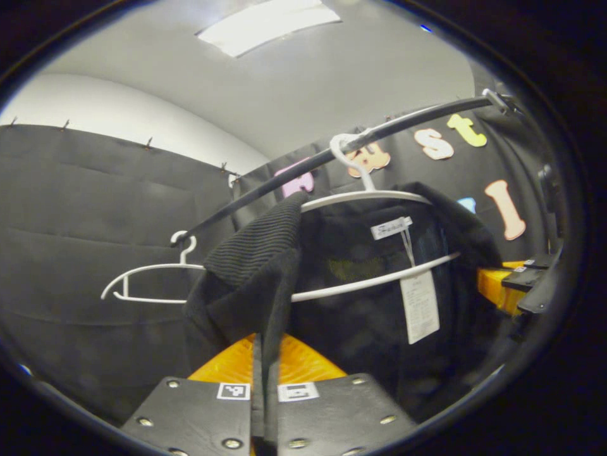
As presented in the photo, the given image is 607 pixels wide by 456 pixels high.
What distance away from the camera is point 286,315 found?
117mm

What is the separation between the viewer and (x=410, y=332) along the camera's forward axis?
6.81 inches

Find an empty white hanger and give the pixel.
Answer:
(147, 282)

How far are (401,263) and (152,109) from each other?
2058 millimetres

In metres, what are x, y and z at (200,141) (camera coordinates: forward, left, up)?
(1.520, 0.896, 0.914)

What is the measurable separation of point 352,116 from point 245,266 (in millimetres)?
2537

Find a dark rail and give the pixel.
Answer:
(415, 117)

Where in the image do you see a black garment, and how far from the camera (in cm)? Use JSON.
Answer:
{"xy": [365, 297], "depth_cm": 18.7}

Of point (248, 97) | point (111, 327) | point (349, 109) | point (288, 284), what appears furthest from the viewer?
point (349, 109)

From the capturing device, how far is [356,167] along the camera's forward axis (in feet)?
0.717

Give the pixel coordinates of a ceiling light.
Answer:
(267, 28)

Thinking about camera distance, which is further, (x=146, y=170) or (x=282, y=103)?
(x=282, y=103)

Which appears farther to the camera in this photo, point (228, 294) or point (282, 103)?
point (282, 103)

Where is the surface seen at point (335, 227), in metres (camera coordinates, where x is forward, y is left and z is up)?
(0.208, -0.033, 0.000)

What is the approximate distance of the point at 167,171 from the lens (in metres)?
0.950

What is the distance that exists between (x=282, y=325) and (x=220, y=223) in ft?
3.730

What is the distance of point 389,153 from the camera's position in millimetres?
893

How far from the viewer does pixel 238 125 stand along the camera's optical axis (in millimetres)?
1989

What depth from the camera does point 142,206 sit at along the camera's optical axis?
0.762 metres

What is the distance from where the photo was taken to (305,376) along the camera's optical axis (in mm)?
77

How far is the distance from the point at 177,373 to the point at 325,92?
274.6 cm
